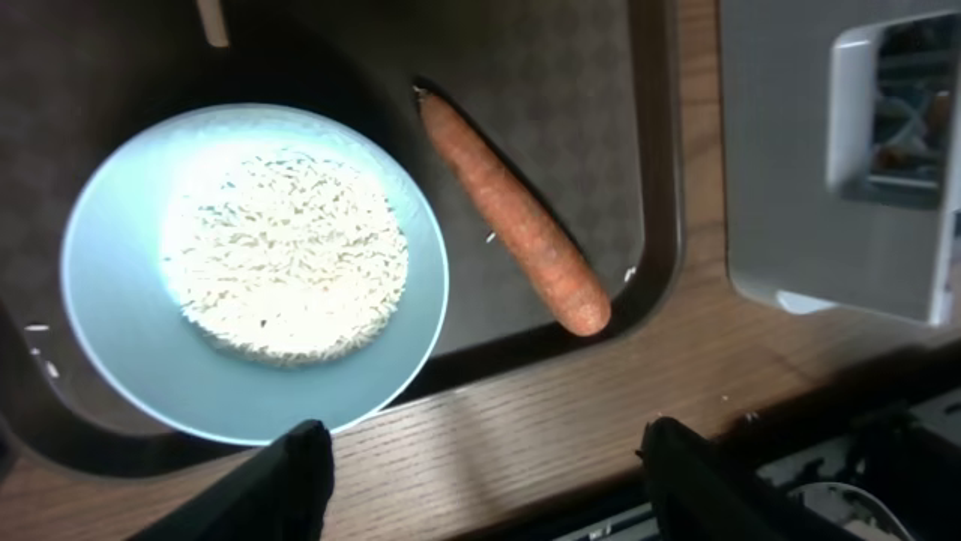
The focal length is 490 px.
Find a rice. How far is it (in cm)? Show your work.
Pixel: (286, 248)
Edges: (182, 310), (391, 212)
Size in pixels = √((391 − 182)² + (310 − 212)²) = 231 px
Real size ≈ 9.2 cm
Distance = focal length × real size ÷ size in pixels = 490 × 9.2 ÷ 231 = 19.5 cm
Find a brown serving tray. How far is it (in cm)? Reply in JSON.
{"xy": [551, 68], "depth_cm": 21.2}
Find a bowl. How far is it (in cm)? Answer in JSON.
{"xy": [228, 398], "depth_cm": 18.5}
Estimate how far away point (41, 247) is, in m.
0.182
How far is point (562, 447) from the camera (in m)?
0.279
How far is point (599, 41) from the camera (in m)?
0.214
